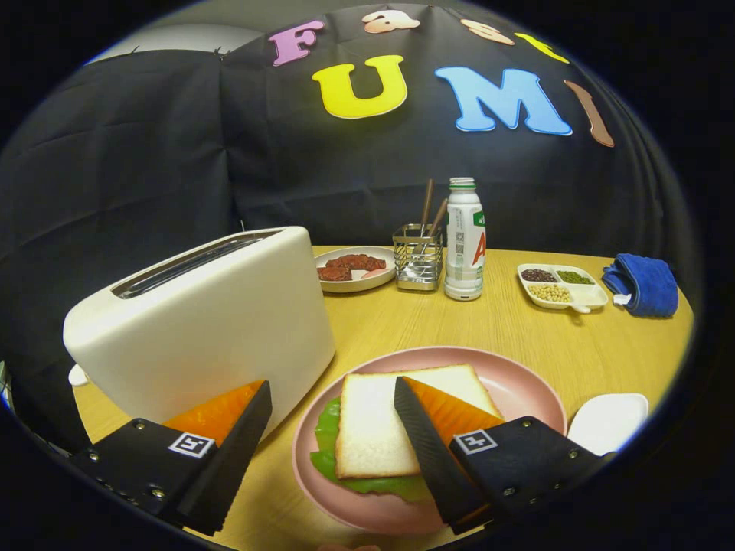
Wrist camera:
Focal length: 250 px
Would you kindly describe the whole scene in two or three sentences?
A wide-angle view shows a light wooden table with a white toaster, a bread and lettuce sandwich on a pink plate, a bottle, a metal basket and several small dishes. A folded blue cloth lies at the right side of the table. Behind it hangs a dark curtain decorated with large colourful letters, and black and orange gripper jaws reach in from the bottom.
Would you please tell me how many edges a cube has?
12 edges
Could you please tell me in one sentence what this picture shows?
A two-jawed gripper is positioned over a sandwich on a pink plate, with a toaster and other food items on a wooden table.
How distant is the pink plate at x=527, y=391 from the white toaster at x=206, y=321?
264 mm
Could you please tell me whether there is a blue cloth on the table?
Yes, there is.
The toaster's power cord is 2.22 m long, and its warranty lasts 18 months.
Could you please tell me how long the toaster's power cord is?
2.22 m
